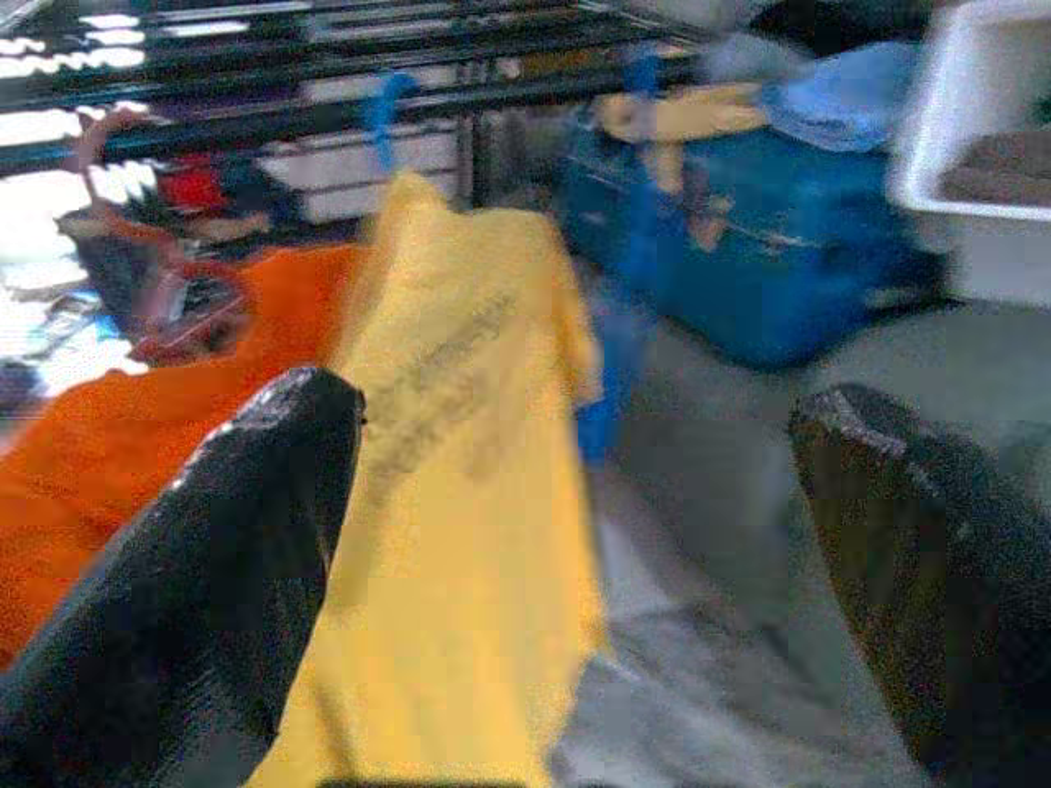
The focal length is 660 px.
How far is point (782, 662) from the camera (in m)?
0.913
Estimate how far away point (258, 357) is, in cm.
39.2
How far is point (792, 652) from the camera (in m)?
0.874
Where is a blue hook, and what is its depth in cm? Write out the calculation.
Position in the image: (381, 114)
Edges: (378, 154), (400, 73)
Size in the image = √((400 - 378)² + (154 - 73)²) = 84 px
Actual size ≈ 4.5 cm
Depth = focal length × actual size / size in the image = 660 × 4.5 / 84 = 35.4 cm
